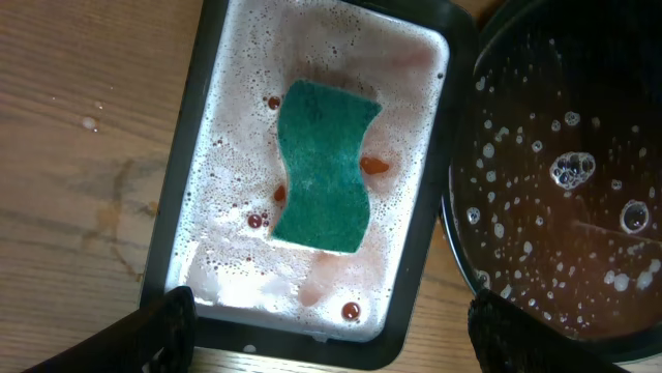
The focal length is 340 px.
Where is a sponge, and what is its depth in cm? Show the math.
Position in the image: (327, 115)
Endpoints: (314, 247), (332, 88)
Span in pixels = √((332 − 314)² + (247 − 88)²) = 160 px
Real span ≈ 11.4 cm
Distance from the camera = focal length × real span / span in pixels = 340 × 11.4 / 160 = 24.2 cm
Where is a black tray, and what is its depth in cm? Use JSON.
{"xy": [226, 336], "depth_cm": 24.6}
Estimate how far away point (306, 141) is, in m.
0.235
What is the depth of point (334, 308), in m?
0.274
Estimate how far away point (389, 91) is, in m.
0.265
